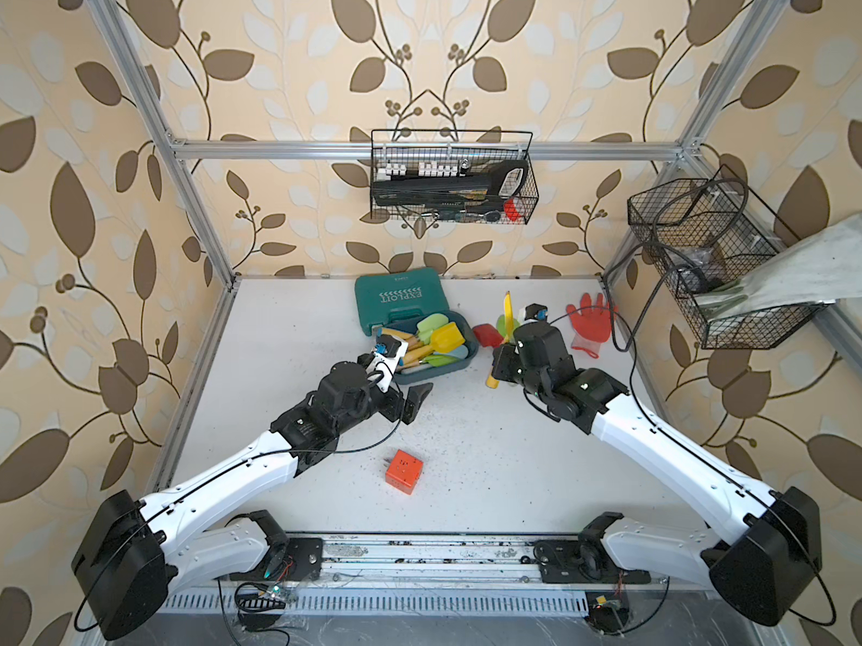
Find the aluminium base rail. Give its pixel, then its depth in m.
(438, 561), 0.763 m
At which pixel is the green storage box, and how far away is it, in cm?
(391, 299), 110.8 cm
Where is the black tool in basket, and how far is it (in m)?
(489, 185), 0.821 m
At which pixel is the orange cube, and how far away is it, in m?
(404, 472), 0.808 m
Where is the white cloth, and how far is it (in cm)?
(849, 259), 58.2 cm
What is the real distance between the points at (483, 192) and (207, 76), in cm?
62.7
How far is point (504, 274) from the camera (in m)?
1.25
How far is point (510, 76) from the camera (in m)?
0.82
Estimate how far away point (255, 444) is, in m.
0.53
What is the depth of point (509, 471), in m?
0.86
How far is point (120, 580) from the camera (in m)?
0.40
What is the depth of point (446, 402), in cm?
96.9
